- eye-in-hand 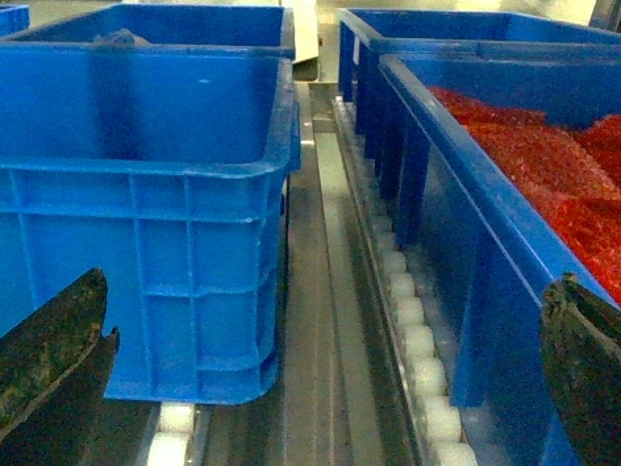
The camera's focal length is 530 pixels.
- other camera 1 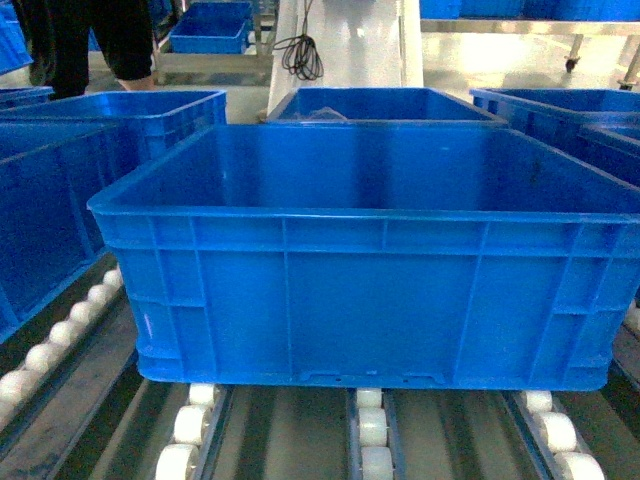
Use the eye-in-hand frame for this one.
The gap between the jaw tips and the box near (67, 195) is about 21 centimetres.
